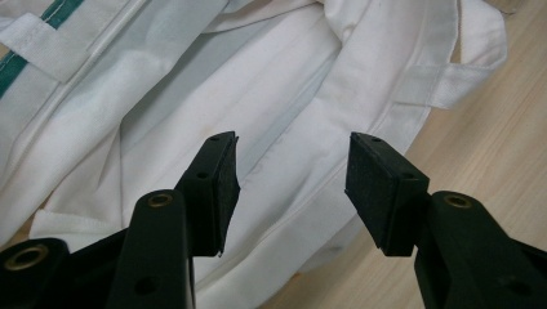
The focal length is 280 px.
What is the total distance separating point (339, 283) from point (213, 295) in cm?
7.8

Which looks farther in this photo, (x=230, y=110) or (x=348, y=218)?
(x=230, y=110)

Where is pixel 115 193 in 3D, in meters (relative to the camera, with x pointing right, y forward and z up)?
(-0.111, 0.195, -0.027)

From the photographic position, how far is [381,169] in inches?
3.35

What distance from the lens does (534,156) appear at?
189 mm

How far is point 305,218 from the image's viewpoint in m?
0.150

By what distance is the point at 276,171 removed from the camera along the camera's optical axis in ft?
0.540

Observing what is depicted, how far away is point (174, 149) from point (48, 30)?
0.099 m

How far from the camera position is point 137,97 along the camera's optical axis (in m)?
0.189

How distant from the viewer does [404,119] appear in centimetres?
15.4

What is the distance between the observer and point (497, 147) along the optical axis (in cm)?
19.3

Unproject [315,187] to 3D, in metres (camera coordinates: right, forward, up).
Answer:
(0.025, 0.165, -0.019)

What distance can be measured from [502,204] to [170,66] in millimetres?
247

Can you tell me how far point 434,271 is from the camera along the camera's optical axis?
6.9cm

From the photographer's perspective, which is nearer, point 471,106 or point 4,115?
point 4,115

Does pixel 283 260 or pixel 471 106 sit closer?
pixel 283 260

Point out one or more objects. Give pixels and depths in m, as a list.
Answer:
- white fabric (271, 97): 0.215 m

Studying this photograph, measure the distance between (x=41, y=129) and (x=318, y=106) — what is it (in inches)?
6.63
